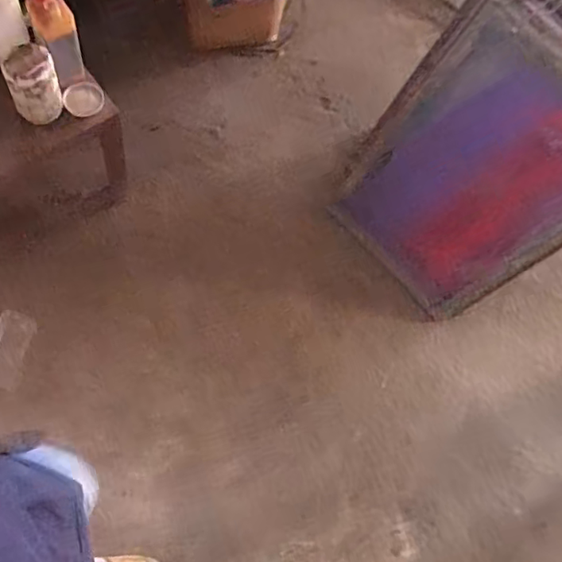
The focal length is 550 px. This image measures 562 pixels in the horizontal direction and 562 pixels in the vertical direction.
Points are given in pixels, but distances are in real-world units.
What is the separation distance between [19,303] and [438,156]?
1.106 meters

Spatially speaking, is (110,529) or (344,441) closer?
(110,529)

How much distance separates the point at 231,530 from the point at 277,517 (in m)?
0.117

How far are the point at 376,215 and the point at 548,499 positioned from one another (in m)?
0.844

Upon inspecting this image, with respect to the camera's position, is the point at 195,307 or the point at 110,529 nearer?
the point at 110,529

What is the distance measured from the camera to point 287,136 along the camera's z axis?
181.0 cm

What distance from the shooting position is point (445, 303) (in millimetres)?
1573

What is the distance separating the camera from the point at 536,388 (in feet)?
5.156

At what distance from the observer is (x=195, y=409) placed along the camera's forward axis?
4.550ft

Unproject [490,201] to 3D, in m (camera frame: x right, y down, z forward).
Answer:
(0.465, -0.179, 1.375)

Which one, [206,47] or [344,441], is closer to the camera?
[344,441]

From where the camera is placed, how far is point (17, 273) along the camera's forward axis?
1352 millimetres

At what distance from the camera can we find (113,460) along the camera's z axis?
4.229ft

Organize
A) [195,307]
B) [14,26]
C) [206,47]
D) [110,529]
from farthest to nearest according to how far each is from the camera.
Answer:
[206,47], [195,307], [110,529], [14,26]

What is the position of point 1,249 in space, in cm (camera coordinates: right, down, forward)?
(-72.2, -8.0, 133.3)

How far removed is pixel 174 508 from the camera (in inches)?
50.85

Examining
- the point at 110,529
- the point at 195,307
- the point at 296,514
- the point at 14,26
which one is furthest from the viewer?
the point at 195,307

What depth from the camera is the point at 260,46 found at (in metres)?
1.861

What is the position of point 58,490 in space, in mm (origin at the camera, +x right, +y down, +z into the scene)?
(-227, 213, 525)

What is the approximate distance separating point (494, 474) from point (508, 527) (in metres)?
0.129

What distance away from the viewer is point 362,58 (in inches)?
77.07

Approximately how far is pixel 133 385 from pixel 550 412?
1090 millimetres

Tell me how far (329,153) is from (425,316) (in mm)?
580
